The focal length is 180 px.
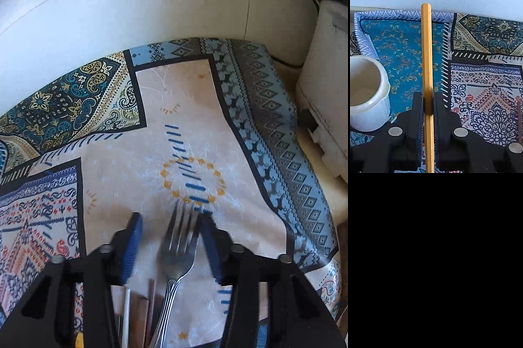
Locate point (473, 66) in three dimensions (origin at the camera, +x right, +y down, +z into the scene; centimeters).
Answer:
(7.9, -4.2, 37.2)

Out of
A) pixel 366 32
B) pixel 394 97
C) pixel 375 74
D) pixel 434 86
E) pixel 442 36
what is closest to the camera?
pixel 375 74

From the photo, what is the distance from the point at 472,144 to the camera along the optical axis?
78 millimetres

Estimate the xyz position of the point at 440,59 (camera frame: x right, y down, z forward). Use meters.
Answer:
(0.008, -0.056, 0.370)

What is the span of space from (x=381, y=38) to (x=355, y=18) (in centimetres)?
7.8

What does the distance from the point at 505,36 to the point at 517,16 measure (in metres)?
0.060

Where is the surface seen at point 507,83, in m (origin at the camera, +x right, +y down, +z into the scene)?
(0.151, -0.003, 0.355)

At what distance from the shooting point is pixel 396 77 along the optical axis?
0.334m

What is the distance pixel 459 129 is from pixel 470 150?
0.047ft

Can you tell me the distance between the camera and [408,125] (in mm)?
90

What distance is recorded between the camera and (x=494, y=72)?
0.369 m

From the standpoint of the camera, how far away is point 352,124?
0.246 meters

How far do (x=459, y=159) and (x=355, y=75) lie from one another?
222mm

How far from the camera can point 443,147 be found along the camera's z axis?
78mm

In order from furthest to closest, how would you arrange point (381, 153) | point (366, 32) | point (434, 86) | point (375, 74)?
point (366, 32)
point (434, 86)
point (375, 74)
point (381, 153)

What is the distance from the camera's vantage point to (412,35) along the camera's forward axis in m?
0.399

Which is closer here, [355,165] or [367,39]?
[355,165]

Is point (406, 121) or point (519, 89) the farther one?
point (519, 89)

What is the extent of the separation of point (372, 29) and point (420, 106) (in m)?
0.349

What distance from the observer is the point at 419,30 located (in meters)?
0.404

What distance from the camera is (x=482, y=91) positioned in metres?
0.340

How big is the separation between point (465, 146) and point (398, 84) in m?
0.263

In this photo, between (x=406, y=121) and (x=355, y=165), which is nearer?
(x=355, y=165)
